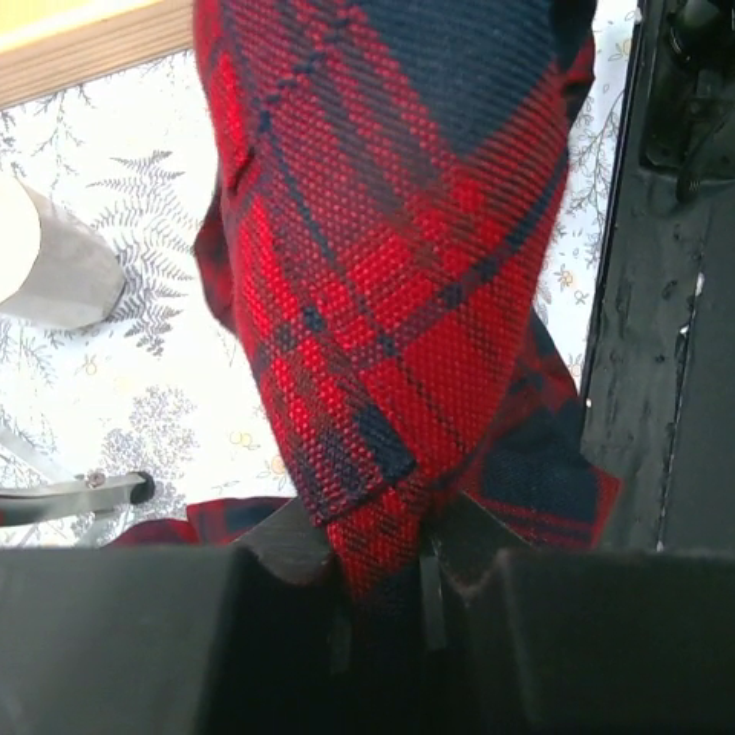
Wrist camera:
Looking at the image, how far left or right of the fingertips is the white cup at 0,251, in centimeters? 21.8 cm to the left, approximately.
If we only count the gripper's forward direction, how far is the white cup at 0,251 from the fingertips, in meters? 0.179 m along the approach axis.
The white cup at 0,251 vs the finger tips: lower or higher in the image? In the image, the white cup at 0,251 appears higher than the finger tips.
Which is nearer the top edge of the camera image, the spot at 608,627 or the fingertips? The fingertips are nearer the top of the camera image than the spot at 608,627.
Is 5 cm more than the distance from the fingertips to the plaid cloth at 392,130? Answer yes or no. no
